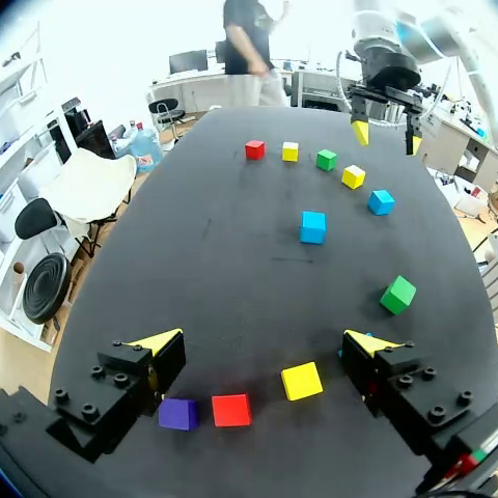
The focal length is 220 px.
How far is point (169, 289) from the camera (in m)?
0.255
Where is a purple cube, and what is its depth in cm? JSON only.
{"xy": [176, 412], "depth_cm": 14.7}
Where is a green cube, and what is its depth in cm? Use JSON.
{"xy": [395, 300], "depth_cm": 21.4}
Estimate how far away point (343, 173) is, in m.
0.365
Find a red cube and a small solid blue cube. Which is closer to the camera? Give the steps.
Red cube: pixel (232, 412), depth ≈ 15.1 cm
Small solid blue cube: pixel (312, 228), depth ≈ 27.3 cm
Depths: 15.1 < 27.3
Closer: red cube
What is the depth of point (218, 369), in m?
0.200
